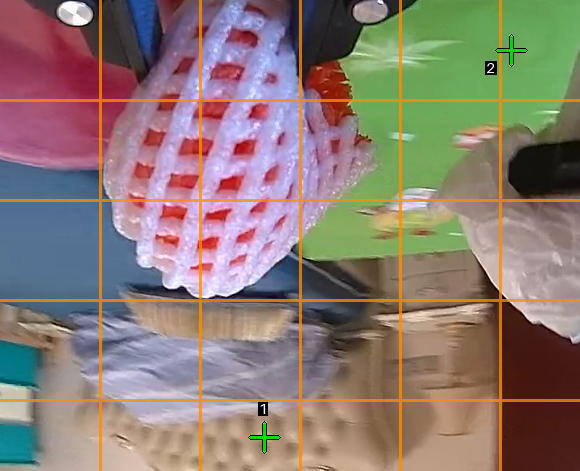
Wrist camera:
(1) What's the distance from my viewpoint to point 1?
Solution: around 85 inches
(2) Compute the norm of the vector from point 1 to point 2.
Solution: around 88 inches
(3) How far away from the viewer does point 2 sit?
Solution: around 10 inches
